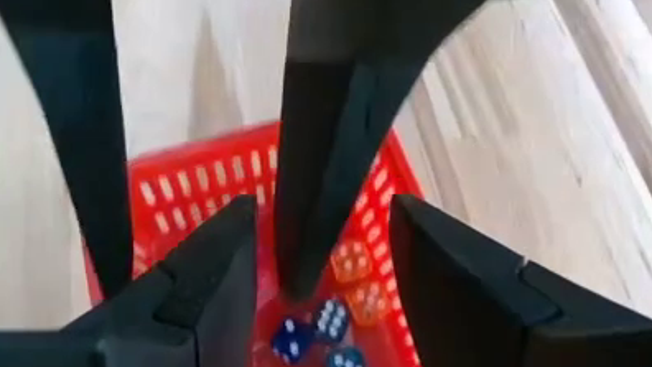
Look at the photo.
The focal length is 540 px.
* **forward reach from the jaw tips to the red basket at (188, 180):** 86 millimetres
* **the red basket L/R of the jaws:** Left
